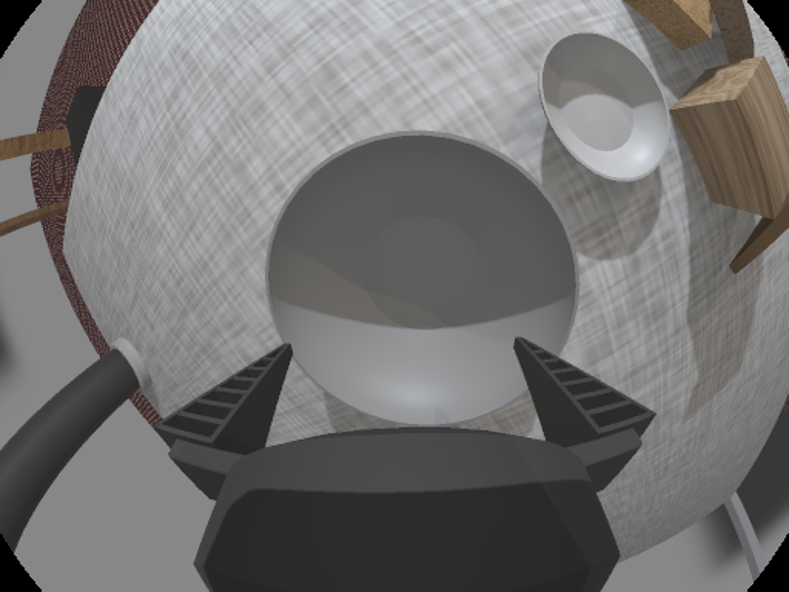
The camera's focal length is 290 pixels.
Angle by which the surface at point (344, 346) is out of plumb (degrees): 44
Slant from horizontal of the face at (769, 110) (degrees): 0
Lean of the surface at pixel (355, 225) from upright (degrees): 53
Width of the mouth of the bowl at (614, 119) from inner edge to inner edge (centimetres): 8
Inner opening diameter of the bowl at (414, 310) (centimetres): 15
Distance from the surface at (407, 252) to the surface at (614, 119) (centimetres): 15
